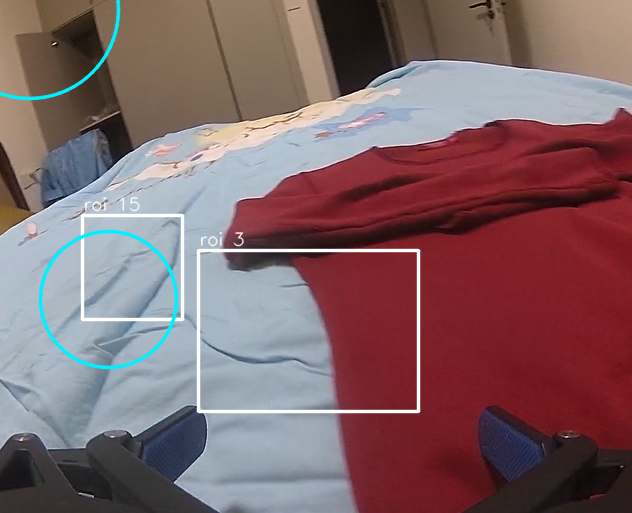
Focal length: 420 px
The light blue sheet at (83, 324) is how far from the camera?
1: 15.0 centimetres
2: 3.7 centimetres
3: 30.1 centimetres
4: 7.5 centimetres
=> 3
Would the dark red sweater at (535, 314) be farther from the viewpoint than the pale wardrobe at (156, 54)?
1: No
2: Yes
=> 1
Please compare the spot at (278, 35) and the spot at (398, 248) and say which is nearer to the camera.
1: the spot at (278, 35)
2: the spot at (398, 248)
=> 2
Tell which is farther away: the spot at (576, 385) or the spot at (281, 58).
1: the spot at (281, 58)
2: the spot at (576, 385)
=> 1
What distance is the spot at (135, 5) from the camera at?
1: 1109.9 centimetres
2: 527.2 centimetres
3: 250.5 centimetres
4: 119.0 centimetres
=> 3
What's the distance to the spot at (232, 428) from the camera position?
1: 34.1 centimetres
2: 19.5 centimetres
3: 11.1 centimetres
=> 2
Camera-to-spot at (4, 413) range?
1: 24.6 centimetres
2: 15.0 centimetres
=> 1
